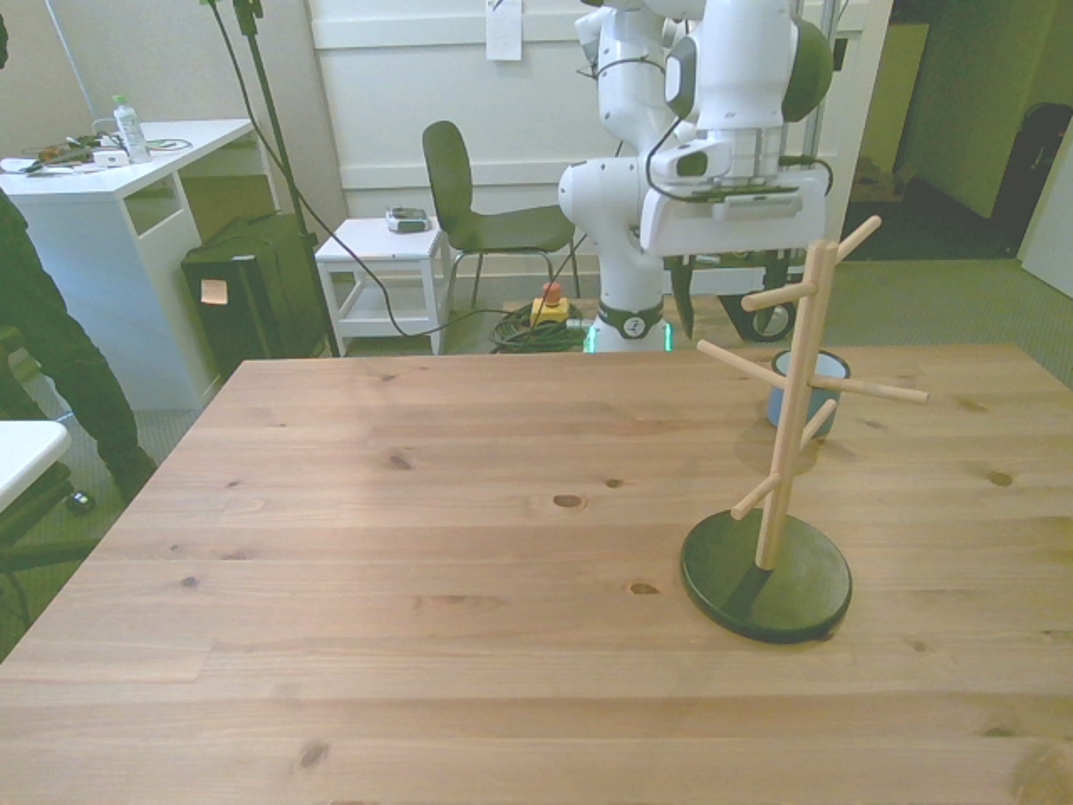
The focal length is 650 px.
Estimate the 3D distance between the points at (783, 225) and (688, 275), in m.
0.112
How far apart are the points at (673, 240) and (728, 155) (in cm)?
10.0
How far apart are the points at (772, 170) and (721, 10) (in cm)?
15.5
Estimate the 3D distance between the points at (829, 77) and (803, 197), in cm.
14.1
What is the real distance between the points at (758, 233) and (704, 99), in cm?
15.0
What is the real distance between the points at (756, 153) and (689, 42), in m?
0.146
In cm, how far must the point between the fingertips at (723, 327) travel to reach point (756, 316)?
4.1
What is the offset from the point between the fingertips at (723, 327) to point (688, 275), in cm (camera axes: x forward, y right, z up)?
-4.0, -5.1, 5.3
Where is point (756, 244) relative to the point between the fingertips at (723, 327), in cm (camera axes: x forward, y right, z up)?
-5.6, 2.0, 8.5
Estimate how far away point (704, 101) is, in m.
0.659
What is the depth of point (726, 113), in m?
0.639
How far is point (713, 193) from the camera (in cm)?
68.1
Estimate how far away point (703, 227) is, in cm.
69.6
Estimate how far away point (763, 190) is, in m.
0.682
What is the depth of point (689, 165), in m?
0.656
